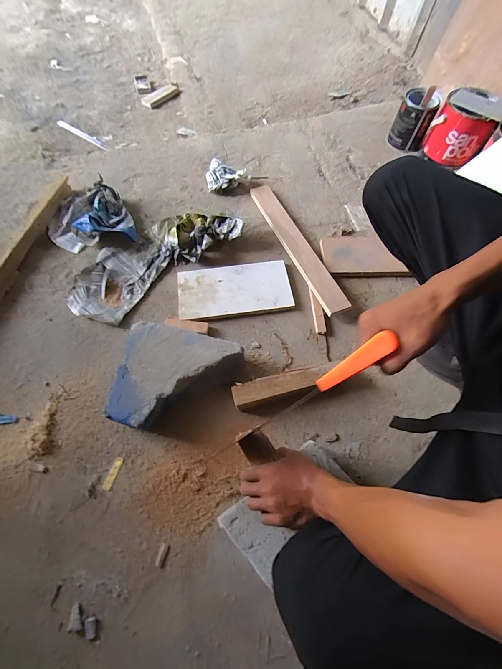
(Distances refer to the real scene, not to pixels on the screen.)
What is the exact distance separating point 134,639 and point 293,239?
83.3 centimetres

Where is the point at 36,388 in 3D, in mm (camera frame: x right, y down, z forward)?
(-453, 114, 600)

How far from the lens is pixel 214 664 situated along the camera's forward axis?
42.8 cm

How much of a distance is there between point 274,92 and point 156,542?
152.3 centimetres

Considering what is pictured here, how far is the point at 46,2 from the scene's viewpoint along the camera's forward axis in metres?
1.294

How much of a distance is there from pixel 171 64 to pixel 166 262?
1.078 m

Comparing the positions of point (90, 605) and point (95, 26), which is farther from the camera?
point (95, 26)

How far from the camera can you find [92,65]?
1.170 m

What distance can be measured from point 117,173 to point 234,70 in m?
0.797

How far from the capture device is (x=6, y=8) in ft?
4.063

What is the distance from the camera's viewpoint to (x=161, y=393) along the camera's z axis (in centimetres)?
52.6

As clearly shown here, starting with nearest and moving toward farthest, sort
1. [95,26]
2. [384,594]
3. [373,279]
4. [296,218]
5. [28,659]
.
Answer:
1. [384,594]
2. [28,659]
3. [373,279]
4. [296,218]
5. [95,26]

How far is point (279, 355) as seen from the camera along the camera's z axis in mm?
637

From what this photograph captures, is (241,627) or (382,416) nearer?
(241,627)

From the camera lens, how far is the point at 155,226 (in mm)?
756

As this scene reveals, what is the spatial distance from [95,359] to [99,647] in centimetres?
47.6

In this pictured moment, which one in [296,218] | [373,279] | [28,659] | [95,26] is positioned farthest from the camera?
[95,26]

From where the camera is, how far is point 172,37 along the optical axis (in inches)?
50.37

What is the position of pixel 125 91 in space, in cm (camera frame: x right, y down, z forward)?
(-48.2, -93.8, 109.5)

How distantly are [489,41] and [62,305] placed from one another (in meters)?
1.410

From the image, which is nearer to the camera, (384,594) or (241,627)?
(384,594)

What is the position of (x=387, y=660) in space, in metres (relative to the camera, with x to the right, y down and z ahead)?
(0.125, 0.296, 0.259)

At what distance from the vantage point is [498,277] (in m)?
0.289
